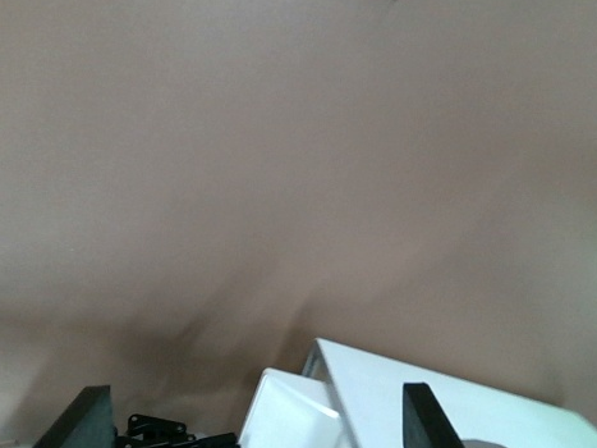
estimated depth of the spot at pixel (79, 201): 48 centimeters
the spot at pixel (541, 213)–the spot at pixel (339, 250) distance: 23 centimeters
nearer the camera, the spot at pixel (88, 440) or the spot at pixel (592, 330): the spot at pixel (88, 440)
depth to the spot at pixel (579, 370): 62 centimeters
